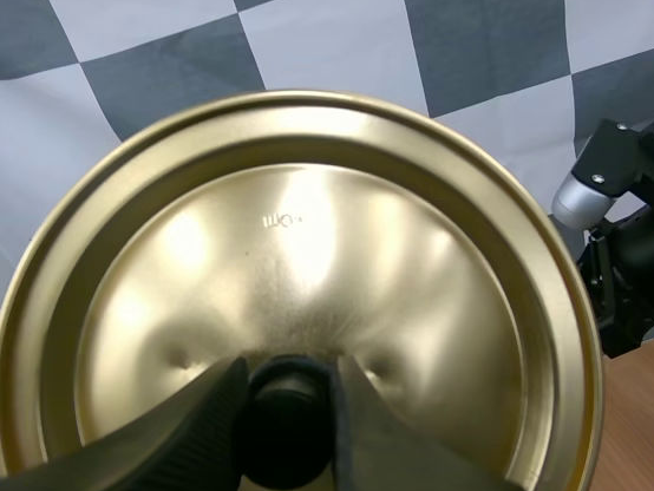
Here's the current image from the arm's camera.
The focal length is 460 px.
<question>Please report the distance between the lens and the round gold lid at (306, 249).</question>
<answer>Maybe 14.9 cm.</answer>
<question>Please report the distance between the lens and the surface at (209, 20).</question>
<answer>Maybe 44.8 cm.</answer>
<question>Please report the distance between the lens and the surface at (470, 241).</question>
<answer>Maybe 15.2 cm.</answer>
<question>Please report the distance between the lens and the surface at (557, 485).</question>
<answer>Maybe 13.6 cm.</answer>
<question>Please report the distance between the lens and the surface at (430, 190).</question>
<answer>Maybe 15.0 cm.</answer>
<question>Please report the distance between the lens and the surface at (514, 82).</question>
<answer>Maybe 49.0 cm.</answer>
